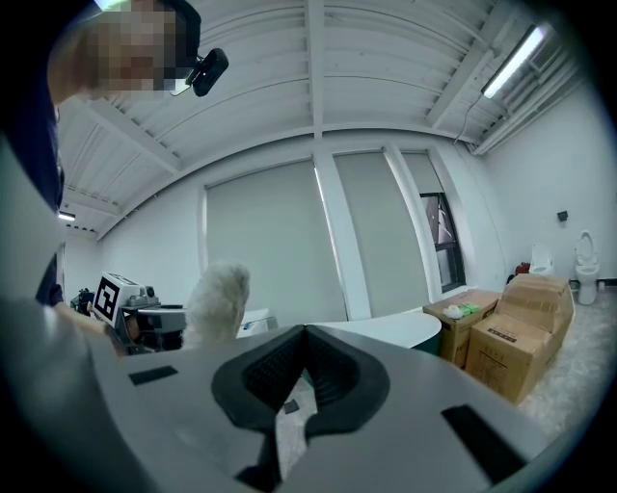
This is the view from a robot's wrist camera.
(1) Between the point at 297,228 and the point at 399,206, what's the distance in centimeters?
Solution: About 126 cm.
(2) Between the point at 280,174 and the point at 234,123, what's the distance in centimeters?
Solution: About 79 cm.
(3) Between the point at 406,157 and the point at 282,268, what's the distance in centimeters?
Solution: About 224 cm.
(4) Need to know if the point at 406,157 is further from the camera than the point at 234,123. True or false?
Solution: True.
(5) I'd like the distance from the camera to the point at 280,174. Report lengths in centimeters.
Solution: About 162 cm.
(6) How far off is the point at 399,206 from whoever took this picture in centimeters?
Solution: About 155 cm.
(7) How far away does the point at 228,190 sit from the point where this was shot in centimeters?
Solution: About 163 cm.
